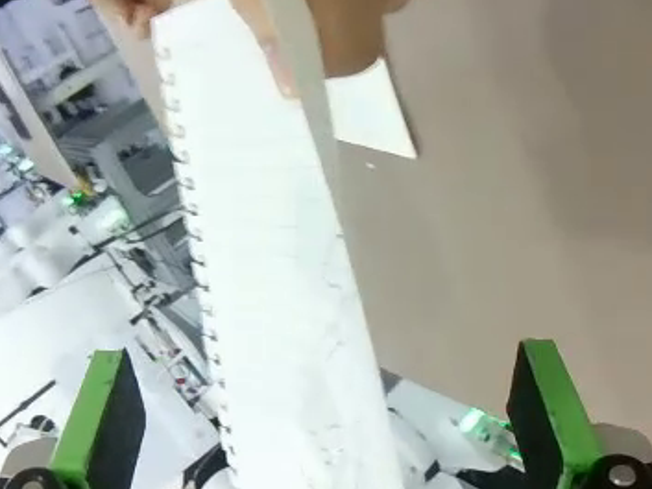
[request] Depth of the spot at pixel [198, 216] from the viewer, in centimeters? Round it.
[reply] 19 cm
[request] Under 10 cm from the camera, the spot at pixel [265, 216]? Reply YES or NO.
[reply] NO
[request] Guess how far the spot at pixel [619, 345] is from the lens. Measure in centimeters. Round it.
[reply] 35 cm
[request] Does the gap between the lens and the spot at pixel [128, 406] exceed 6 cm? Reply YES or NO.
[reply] YES
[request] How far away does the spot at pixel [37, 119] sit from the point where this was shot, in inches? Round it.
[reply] 76 in
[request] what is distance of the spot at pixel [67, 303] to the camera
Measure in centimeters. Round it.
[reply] 264 cm
